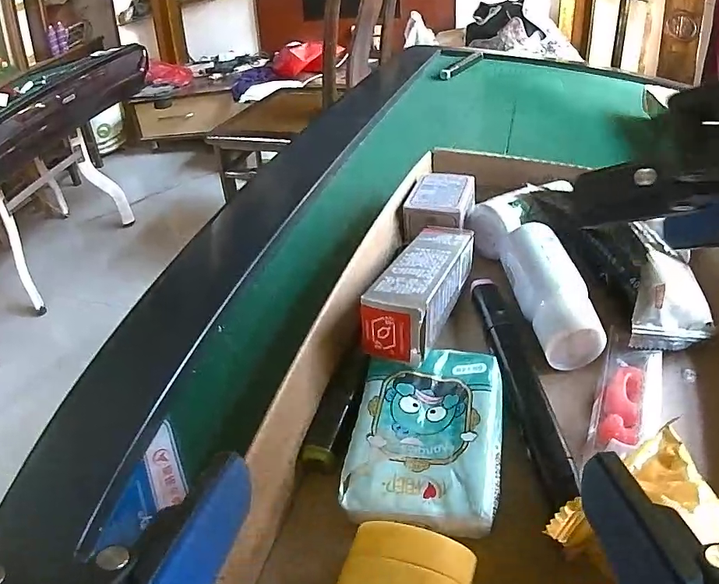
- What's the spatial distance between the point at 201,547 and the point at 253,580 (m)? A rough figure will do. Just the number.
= 0.08
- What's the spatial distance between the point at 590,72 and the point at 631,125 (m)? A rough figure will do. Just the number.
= 0.24
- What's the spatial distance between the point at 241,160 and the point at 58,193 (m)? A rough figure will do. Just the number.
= 1.36
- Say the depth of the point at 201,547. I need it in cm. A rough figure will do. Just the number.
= 8
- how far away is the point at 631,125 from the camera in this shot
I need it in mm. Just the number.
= 463
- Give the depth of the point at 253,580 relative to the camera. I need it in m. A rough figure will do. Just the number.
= 0.15
